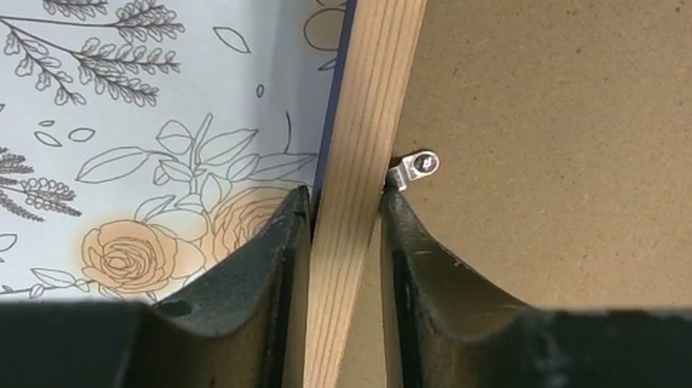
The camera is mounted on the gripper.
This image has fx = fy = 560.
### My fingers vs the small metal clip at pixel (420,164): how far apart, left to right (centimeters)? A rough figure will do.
Right: 2 cm

